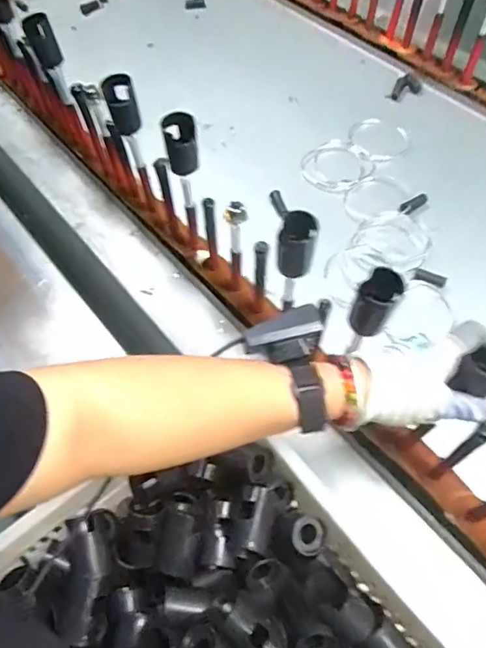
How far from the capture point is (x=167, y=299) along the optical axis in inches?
30.87

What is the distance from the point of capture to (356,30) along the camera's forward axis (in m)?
1.141

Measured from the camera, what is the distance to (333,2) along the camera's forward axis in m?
1.135

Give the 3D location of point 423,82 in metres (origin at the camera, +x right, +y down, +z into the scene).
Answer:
(0.364, -0.486, 1.045)

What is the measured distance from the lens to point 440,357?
0.434 metres

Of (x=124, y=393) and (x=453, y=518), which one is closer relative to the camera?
(x=124, y=393)

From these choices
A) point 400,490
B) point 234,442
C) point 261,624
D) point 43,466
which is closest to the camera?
point 43,466

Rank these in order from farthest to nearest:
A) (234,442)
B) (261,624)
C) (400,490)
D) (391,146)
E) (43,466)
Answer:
(391,146) → (400,490) → (261,624) → (234,442) → (43,466)

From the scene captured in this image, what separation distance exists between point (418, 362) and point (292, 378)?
0.362ft

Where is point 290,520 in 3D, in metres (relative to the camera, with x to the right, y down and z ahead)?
(0.050, 0.211, 0.531)

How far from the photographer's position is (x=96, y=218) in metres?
0.882

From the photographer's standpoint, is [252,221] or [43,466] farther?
[252,221]

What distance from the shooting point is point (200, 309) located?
772 mm

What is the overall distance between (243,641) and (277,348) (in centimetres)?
27.8

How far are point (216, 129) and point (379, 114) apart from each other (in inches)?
12.50

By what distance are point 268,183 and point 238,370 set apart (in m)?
0.645

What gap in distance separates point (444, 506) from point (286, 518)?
0.192 m

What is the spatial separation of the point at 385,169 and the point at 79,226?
1.839 ft

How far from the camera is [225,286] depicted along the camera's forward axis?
752mm

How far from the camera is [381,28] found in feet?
3.643

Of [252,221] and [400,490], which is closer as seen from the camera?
[400,490]

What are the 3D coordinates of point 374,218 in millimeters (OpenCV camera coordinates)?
(219, -175, 857)

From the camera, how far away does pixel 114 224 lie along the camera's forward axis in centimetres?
86.6
